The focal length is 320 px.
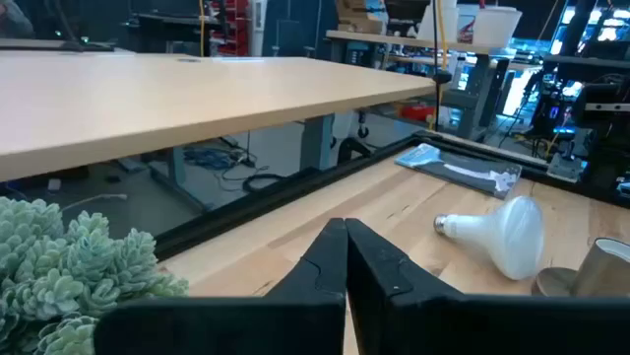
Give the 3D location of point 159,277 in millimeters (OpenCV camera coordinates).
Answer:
(-91, 56, 183)

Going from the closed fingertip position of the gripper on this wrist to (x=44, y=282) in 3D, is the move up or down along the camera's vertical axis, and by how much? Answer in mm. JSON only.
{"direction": "down", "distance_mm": 24}

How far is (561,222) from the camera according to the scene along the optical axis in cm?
49.7

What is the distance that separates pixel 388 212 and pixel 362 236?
403 mm

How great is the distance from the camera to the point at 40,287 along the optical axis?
5.22 inches

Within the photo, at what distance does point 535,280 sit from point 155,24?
2.076 m

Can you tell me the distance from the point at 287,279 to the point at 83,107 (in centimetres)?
51.9

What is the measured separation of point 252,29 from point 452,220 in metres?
3.672

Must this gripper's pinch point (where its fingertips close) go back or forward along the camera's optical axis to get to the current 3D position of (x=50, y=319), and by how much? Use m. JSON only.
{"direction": "forward", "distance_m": 0.025}

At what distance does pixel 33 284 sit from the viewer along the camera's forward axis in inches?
5.41

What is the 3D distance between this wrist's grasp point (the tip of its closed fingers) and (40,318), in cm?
13.2

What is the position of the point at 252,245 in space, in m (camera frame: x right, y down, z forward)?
(-0.078, 0.077, 0.381)

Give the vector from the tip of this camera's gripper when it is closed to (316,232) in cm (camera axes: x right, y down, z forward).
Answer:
(-1.2, 4.8, 31.0)

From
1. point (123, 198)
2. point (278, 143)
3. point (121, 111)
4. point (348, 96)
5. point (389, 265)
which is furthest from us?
point (278, 143)

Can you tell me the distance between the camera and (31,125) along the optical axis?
36.1 cm

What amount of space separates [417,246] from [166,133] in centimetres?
35.1

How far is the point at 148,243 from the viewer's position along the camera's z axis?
0.573ft

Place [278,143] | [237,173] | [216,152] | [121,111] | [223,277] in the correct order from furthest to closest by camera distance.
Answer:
[278,143] > [216,152] > [237,173] > [121,111] > [223,277]

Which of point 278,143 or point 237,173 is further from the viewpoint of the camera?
point 278,143

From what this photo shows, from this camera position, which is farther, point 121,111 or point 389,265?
point 121,111

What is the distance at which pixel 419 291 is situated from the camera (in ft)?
0.200

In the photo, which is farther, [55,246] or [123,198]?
[123,198]

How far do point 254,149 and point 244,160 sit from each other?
0.277m

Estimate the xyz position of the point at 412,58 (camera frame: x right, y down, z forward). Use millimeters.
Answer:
(1215, -1551, 4050)

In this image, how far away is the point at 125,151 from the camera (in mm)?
369

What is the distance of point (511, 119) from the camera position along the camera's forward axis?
3598 mm

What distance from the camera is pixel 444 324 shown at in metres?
0.039
